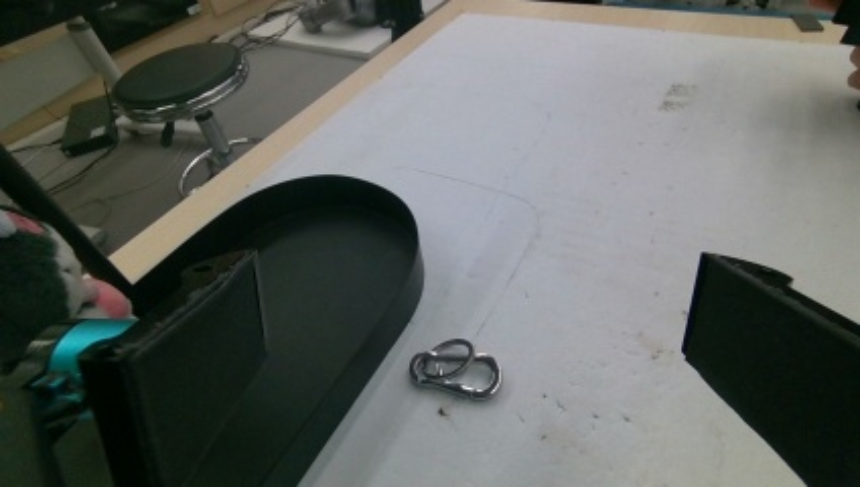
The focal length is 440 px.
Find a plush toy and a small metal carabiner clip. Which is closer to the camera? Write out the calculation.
Plush toy: pixel (49, 295), depth ≈ 16.8 cm
Small metal carabiner clip: pixel (428, 374), depth ≈ 23.1 cm
Comparison: 16.8 < 23.1
Answer: plush toy
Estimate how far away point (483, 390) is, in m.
0.22
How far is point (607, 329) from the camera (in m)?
0.24
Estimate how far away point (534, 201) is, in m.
0.32
